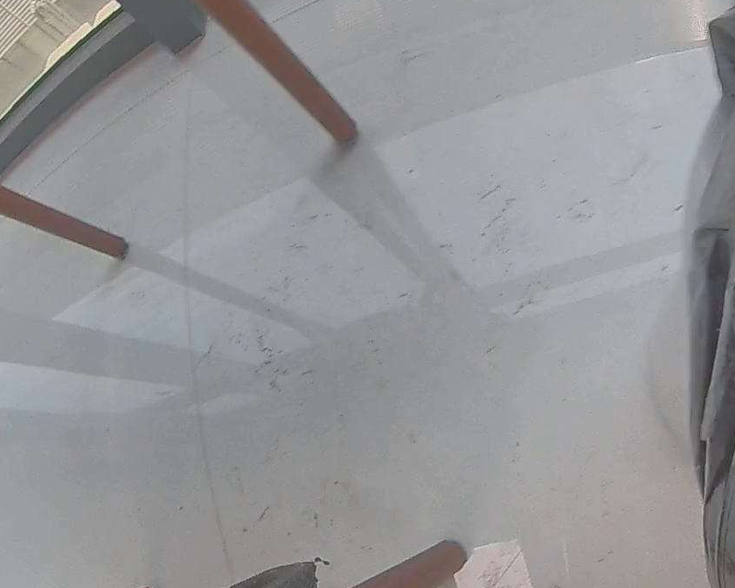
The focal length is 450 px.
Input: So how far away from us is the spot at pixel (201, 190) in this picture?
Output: 552 millimeters
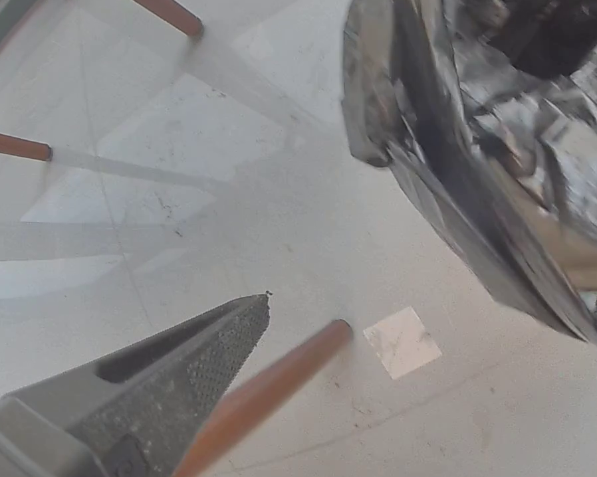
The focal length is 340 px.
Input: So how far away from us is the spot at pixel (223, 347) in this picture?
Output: 94 millimeters
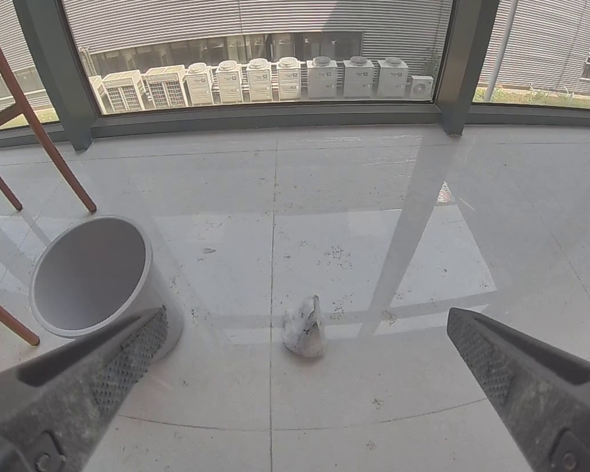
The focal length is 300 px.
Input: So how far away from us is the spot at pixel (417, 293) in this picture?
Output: 645 millimeters
